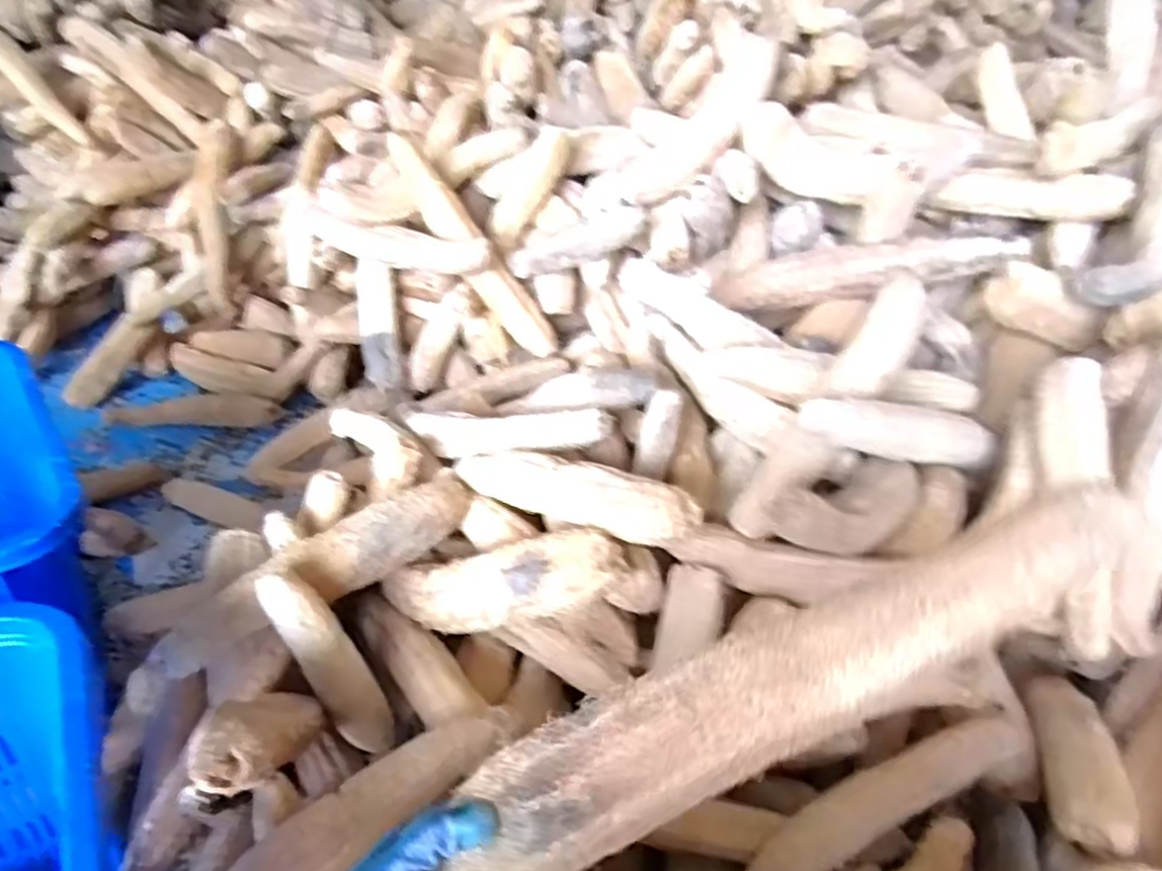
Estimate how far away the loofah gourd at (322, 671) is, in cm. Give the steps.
Edges: (275, 575), (386, 751)
True span ≈ 24.8 cm
Span in the image = sqrt((386 - 275)^2 + (751 - 575)^2) = 208 px
Focal length ≈ 740 px
Distance = focal length * true span / span in the image = 740 * 24.8 / 208 = 88.2 cm
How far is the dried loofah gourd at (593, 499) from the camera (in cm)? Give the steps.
Edges: (459, 461), (700, 527)
True span ≈ 31.9 cm
Span in the image = sqrt((700 - 459)^2 + (527 - 461)^2) = 250 px
Distance = focal length * true span / span in the image = 740 * 31.9 / 250 = 94.4 cm
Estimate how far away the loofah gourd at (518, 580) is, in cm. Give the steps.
Edges: (396, 606), (622, 550)
True span ≈ 29.2 cm
Span in the image = sqrt((622 - 396)^2 + (606 - 550)^2) = 233 px
Distance = focal length * true span / span in the image = 740 * 29.2 / 233 = 92.7 cm
